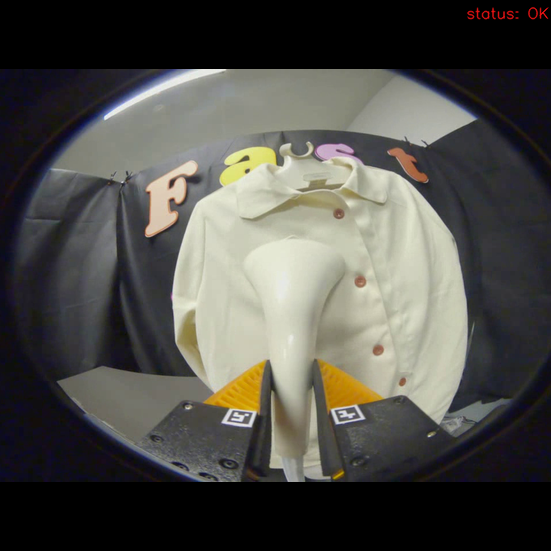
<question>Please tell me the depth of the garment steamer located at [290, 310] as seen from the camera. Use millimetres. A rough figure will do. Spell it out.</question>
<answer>one hundred forty-three millimetres</answer>
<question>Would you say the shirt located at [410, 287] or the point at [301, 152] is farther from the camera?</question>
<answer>the point at [301, 152]</answer>
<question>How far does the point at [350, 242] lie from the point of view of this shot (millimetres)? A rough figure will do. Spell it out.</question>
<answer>two hundred four millimetres</answer>
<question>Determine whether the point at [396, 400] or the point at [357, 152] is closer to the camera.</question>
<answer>the point at [396, 400]</answer>
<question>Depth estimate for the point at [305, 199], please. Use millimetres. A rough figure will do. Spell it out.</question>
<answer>two hundred eighteen millimetres</answer>
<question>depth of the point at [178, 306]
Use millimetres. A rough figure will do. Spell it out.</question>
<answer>two hundred five millimetres</answer>
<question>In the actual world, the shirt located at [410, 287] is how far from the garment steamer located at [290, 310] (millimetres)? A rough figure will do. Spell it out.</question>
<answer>one hundred sixty-five millimetres</answer>
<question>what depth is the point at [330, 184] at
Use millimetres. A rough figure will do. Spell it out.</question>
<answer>two hundred thirty-three millimetres</answer>
